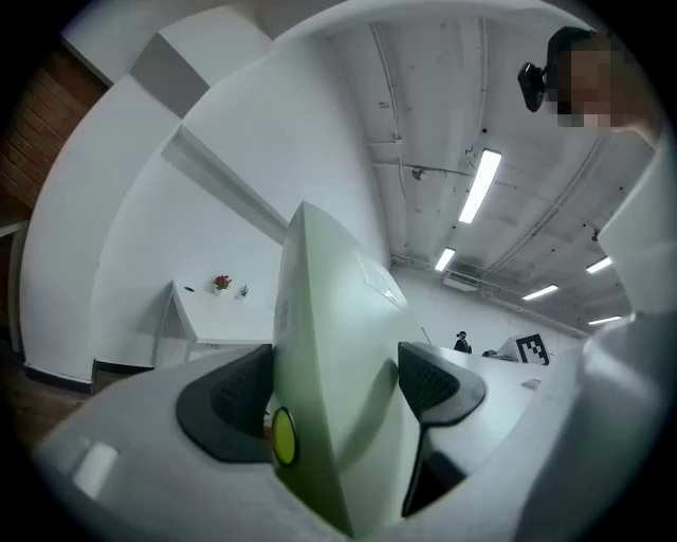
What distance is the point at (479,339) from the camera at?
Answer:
Roughly 392.2 cm.
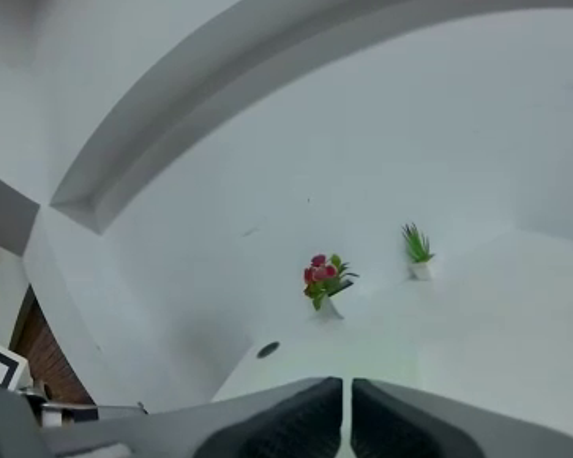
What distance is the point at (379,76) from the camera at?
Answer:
Roughly 51.4 cm.
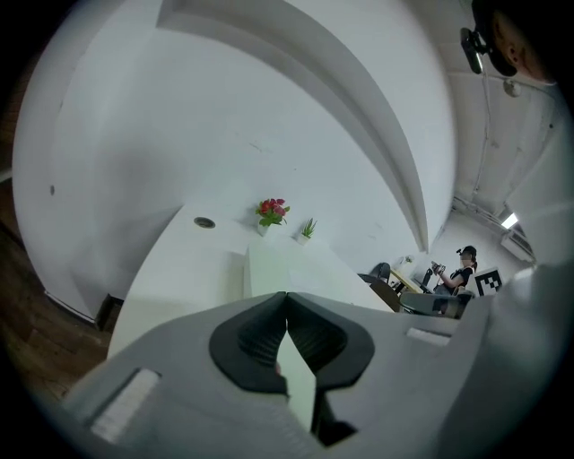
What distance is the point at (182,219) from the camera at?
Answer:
Roughly 35.2 cm.
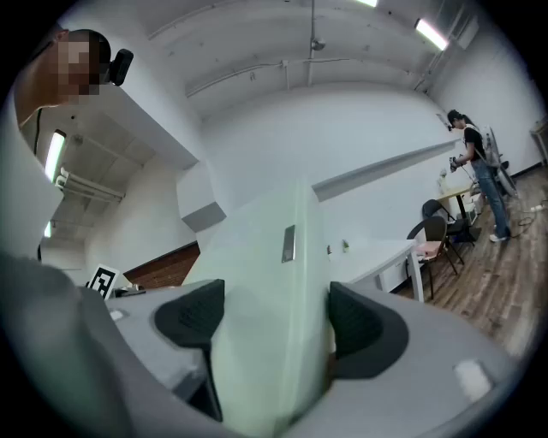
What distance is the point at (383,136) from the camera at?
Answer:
Roughly 122.4 cm.
